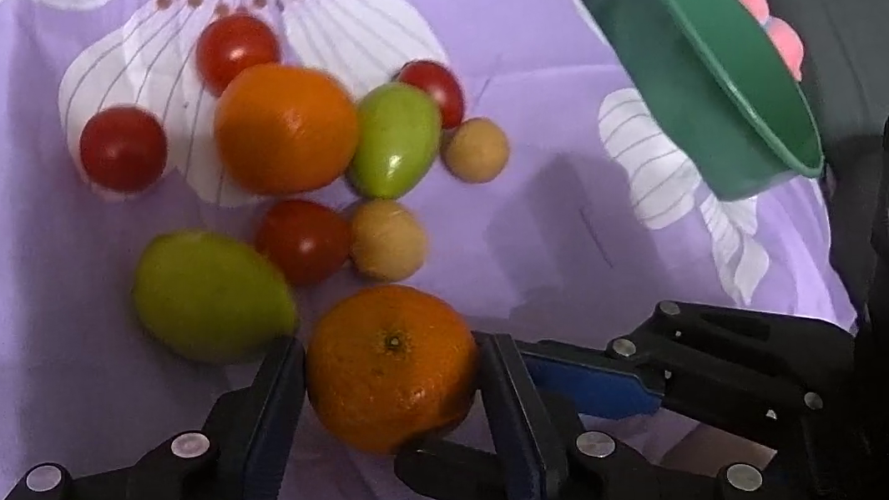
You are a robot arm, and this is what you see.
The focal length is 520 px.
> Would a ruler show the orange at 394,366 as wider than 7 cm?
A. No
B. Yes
A
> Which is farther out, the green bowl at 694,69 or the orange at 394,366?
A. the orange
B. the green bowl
B
